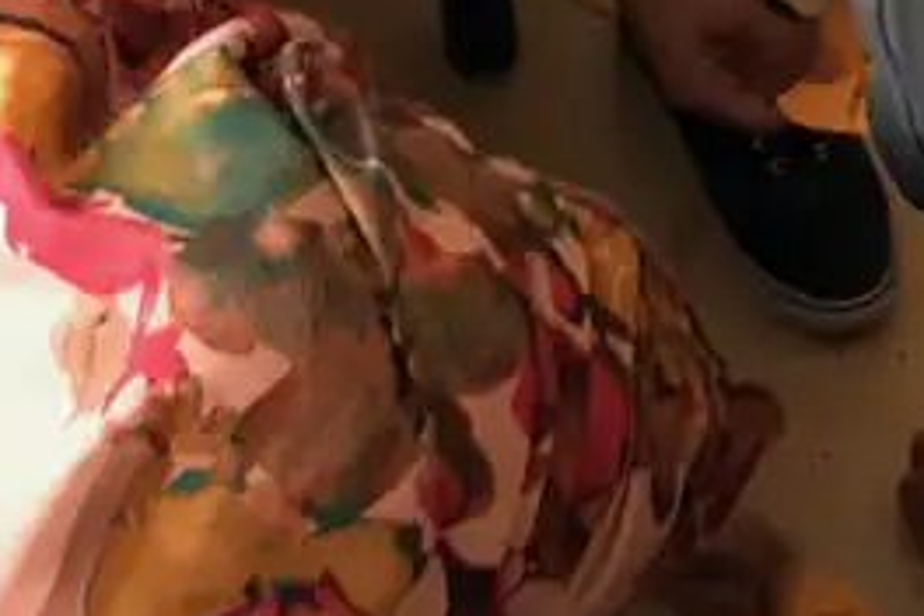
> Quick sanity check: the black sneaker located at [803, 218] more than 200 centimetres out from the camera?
Yes
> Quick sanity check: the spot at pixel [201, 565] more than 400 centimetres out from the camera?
No
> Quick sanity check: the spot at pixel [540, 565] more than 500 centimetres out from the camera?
No
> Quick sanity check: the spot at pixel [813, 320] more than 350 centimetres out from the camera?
No
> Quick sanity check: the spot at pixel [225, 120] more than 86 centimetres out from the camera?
Yes
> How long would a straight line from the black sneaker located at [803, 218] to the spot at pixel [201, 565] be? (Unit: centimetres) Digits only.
67.1
